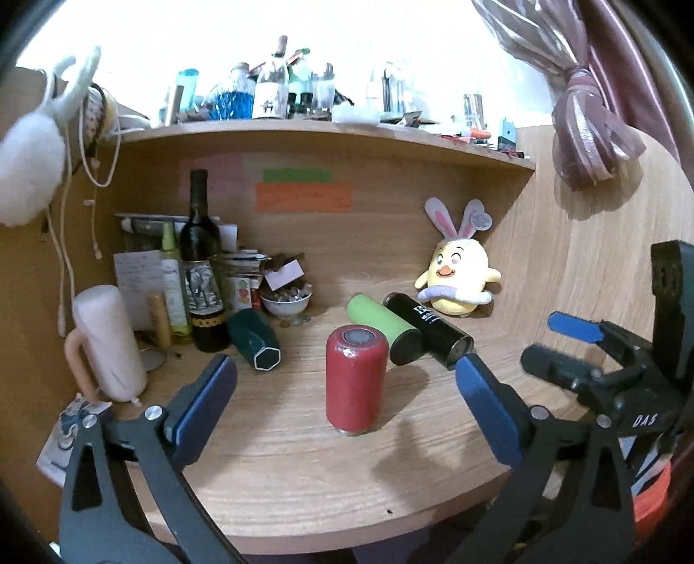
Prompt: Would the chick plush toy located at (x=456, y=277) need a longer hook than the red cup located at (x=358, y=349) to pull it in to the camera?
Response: yes

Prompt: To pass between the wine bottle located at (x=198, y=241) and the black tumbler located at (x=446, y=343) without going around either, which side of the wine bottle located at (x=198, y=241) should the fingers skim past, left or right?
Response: right

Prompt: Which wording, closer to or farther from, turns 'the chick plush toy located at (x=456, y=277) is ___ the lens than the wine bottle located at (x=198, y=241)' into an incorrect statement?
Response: closer to

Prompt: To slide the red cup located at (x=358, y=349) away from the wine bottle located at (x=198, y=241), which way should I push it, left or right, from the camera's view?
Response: right

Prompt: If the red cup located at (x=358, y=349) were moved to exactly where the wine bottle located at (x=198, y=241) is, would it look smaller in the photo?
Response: yes

